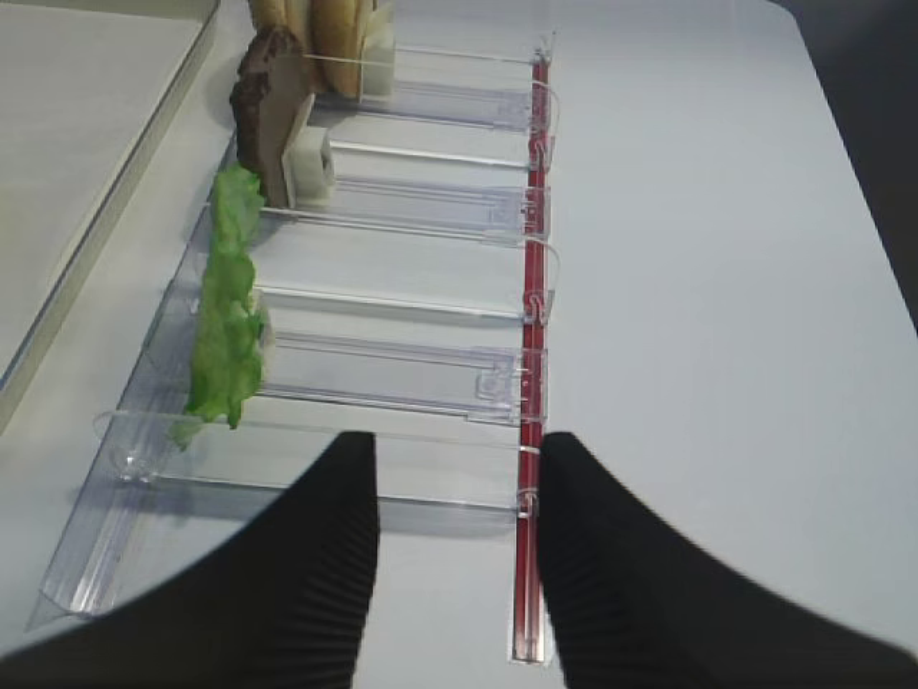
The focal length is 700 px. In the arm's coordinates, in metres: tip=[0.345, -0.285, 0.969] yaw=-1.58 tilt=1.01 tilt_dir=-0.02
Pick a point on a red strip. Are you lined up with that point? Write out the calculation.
Red strip: at (534, 330)
Spot straight below the gripper: (453, 663)
Offset right in the image ≈ 0.041 m
Offset up in the image ≈ 0.155 m
Image right, in the arm's axes = (cos(yaw), sin(yaw)) = (cos(-1.58), sin(-1.58)) = (-0.009, -1.000)
Image up, in the arm's axes = (-sin(yaw), cos(yaw)) = (1.000, -0.009)
Move = offset right × image right + offset up × image up = 0.041 × (-0.009, -1.000) + 0.155 × (1.000, -0.009) = (0.155, -0.042) m
Target = tip + move = (0.345, -0.285) + (0.155, -0.042) = (0.500, -0.327) m
Length of the move = √(0.155² + (-0.042)²) = 0.161 m
Lined up (within 0.02 m)? 0.161 ≥ 0.02, so no
